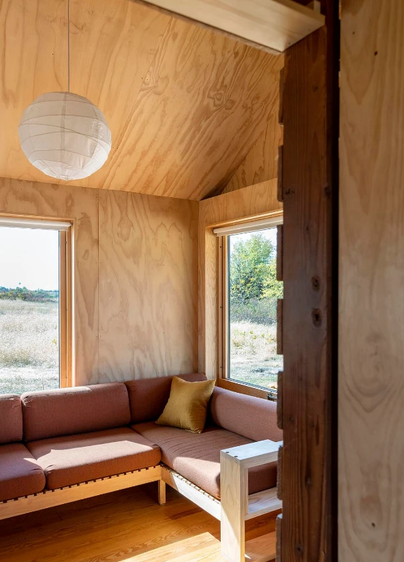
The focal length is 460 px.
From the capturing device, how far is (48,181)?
365 cm

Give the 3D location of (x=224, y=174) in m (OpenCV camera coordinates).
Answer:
(0.20, -0.95, 4.14)

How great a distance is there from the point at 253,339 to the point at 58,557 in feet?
6.78

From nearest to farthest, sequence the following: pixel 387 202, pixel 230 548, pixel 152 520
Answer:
1. pixel 387 202
2. pixel 230 548
3. pixel 152 520

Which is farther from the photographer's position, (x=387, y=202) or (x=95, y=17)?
(x=95, y=17)

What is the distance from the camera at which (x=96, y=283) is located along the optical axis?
3.87 meters

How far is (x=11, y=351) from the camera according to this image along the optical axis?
3671 mm

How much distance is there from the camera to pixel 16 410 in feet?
10.9

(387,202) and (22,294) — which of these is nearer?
(387,202)

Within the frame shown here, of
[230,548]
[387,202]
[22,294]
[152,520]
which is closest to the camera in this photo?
[387,202]

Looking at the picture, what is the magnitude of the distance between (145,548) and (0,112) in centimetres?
288

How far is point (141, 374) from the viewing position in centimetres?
408

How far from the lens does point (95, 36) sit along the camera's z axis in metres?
2.82

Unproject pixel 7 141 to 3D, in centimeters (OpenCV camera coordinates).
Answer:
(-136, -98, 326)

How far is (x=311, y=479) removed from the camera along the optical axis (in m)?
0.88

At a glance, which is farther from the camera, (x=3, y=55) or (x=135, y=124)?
(x=135, y=124)

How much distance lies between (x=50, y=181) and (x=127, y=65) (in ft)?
3.75

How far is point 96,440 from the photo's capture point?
3.36 m

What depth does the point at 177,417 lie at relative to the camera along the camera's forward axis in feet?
11.9

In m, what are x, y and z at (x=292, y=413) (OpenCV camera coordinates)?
(0.18, 0.26, 0.93)

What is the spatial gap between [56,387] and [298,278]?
3365 millimetres

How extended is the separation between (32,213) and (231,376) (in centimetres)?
221

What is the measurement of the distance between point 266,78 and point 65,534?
342cm
